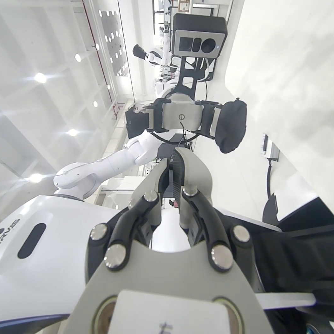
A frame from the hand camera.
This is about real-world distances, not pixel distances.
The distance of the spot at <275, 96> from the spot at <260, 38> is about 6.7 in.
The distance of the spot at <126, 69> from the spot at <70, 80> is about 99.8 in.
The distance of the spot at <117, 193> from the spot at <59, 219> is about 240.6 in.
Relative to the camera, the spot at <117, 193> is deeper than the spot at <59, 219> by 226.5 in.
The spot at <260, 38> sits 12.2 in from the camera.
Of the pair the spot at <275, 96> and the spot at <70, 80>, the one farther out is the spot at <70, 80>.
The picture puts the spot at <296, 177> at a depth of 22.6 in.
